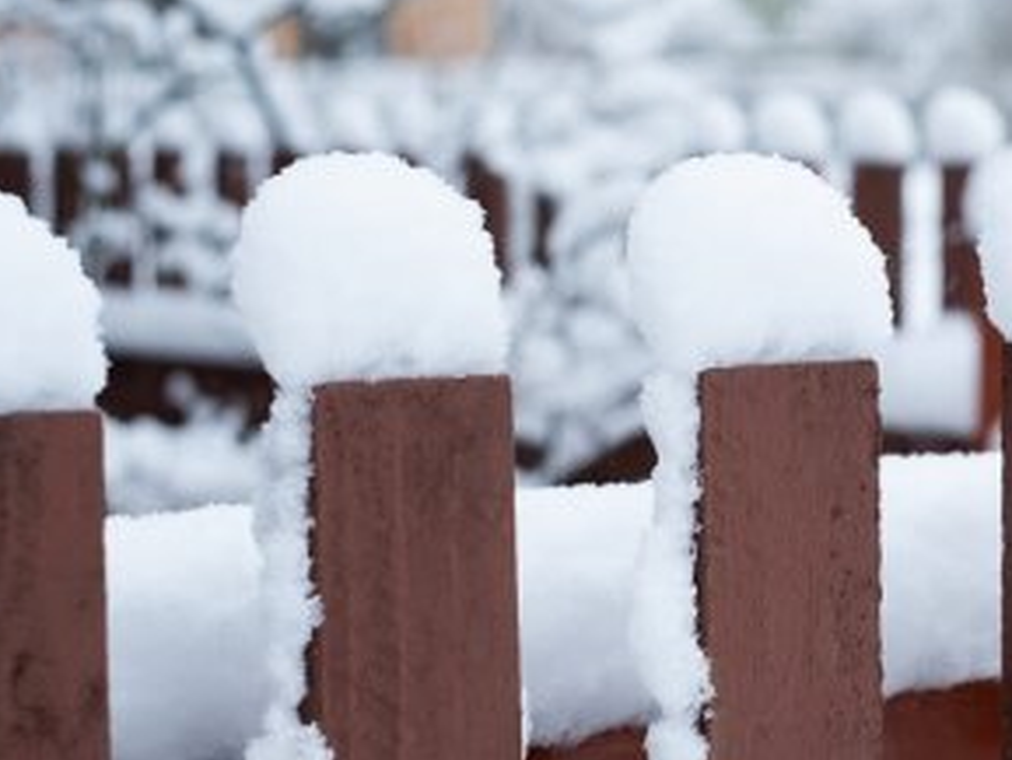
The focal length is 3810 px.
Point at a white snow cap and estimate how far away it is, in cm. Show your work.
Pixel: (369, 274)
Edges: (239, 239), (502, 313)
Apparent span = √((502 − 239)² + (313 − 239)²) = 273 px
Real span ≈ 11.8 cm
Depth = focal length × real span ÷ apparent span = 3810 × 11.8 ÷ 273 = 164.7 cm
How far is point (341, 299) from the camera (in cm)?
164.6
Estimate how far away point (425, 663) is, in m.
1.677
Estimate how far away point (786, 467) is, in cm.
174.9
